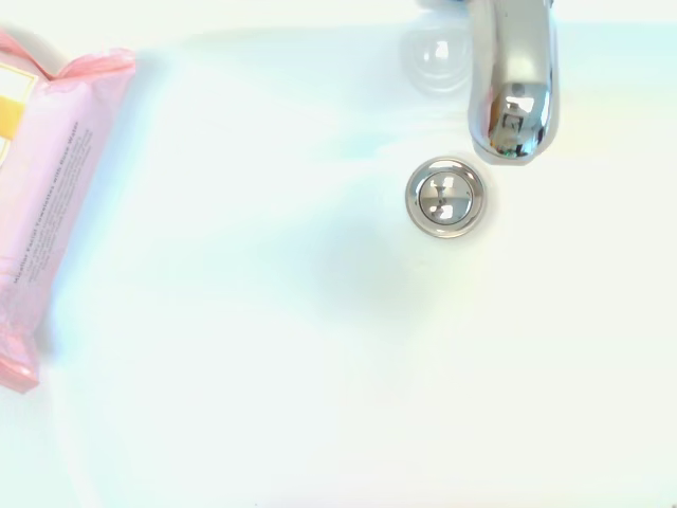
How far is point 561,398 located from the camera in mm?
366

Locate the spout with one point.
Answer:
[513, 85]

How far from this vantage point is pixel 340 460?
1.208 feet

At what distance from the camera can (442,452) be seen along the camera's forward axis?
0.366m

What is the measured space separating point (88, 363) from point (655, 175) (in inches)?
13.80

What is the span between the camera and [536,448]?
14.37 inches

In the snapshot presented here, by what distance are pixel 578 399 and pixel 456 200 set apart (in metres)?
0.134

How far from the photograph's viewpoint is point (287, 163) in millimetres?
382

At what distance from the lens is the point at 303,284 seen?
379mm

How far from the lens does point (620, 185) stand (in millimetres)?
374

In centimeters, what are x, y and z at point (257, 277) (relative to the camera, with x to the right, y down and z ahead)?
(-5.4, 1.2, 38.0)

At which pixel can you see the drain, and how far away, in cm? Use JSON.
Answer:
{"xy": [446, 196], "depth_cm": 37.6}

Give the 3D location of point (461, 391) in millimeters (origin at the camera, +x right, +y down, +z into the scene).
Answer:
(66, 77, 369)

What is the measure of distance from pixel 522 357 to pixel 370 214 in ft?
0.398

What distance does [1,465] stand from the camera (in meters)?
0.356

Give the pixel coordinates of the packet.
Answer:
(52, 179)

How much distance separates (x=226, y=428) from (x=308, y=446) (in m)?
0.049
